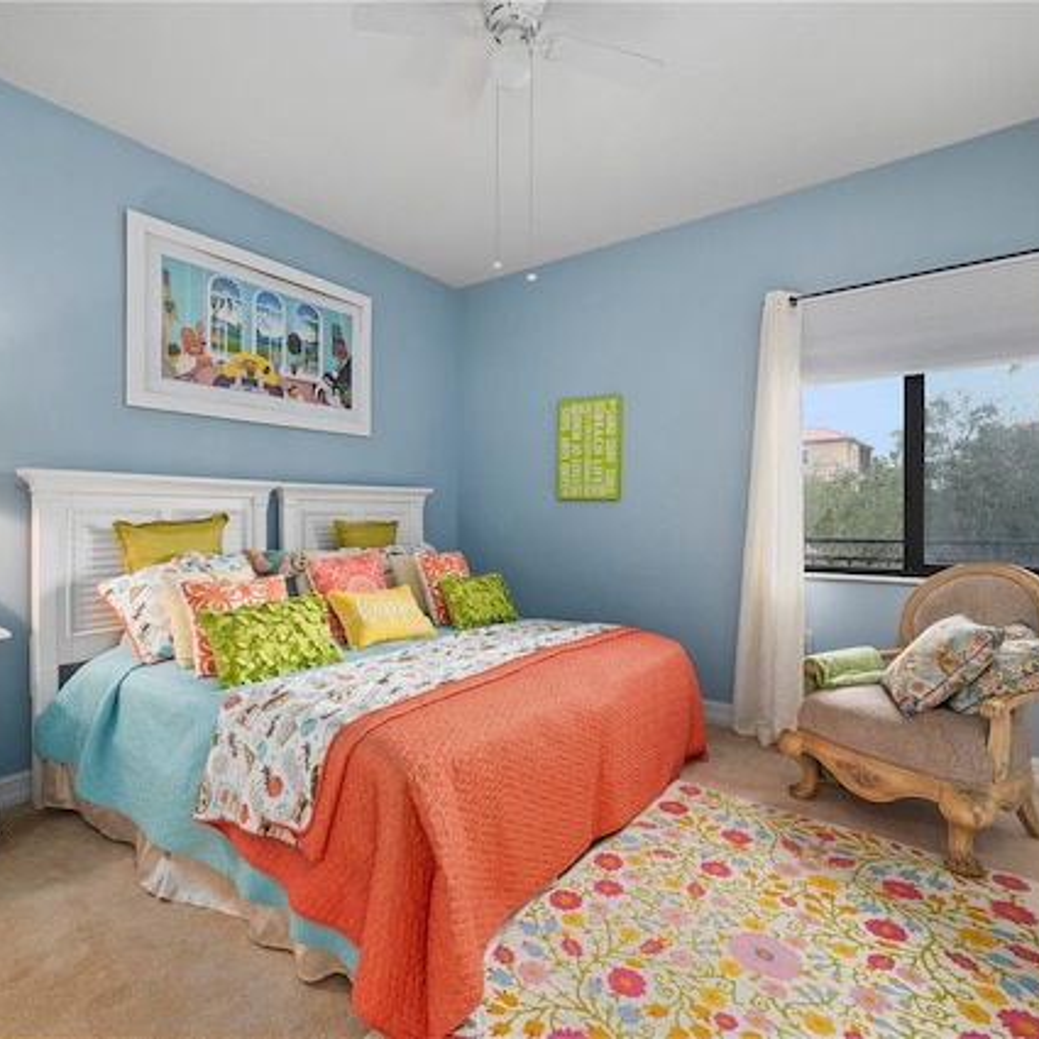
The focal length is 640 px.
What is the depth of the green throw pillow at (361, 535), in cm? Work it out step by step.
Edges: (332, 533), (397, 533)
Physical size: about 37.6 cm
Apparent size = 397 - 332 = 65 px
Distance = focal length * physical size / apparent size = 640 * 37.6 / 65 = 370.2 cm
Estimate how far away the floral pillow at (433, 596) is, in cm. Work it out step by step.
Edges: (441, 552), (441, 625)
Physical size: about 37.7 cm
Apparent size = 625 - 552 = 73 px
Distance = focal length * physical size / apparent size = 640 * 37.7 / 73 = 330.5 cm
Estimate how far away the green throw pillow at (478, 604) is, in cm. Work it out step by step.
Edges: (442, 601), (513, 601)
Physical size: about 35.4 cm
Apparent size = 513 - 442 = 71 px
Distance = focal length * physical size / apparent size = 640 * 35.4 / 71 = 319.1 cm
